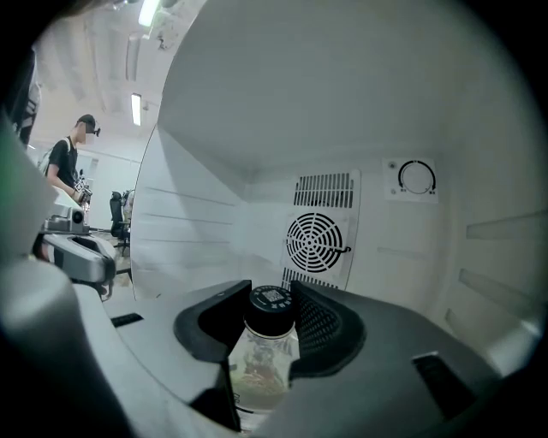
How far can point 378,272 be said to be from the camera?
12.2 cm

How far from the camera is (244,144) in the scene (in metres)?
0.18

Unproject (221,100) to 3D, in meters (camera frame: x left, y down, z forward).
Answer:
(0.056, -0.123, 0.104)

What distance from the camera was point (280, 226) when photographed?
222 millimetres

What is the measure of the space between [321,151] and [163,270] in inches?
12.52

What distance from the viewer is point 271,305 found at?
0.245 ft

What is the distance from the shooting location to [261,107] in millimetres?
111

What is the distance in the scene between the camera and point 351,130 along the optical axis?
114 mm

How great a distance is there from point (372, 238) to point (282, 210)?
14.1 cm

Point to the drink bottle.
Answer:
[266, 371]

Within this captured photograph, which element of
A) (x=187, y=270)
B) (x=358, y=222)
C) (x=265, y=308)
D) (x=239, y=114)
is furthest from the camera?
(x=187, y=270)

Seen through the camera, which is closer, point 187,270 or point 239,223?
point 187,270

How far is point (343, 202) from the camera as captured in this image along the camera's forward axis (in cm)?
15.9

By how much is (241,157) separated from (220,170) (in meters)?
0.05

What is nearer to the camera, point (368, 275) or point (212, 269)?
point (368, 275)

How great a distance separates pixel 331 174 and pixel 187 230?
0.832ft

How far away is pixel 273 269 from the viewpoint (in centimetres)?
22.1

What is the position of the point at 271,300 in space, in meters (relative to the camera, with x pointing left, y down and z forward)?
(0.002, 0.058, 0.079)
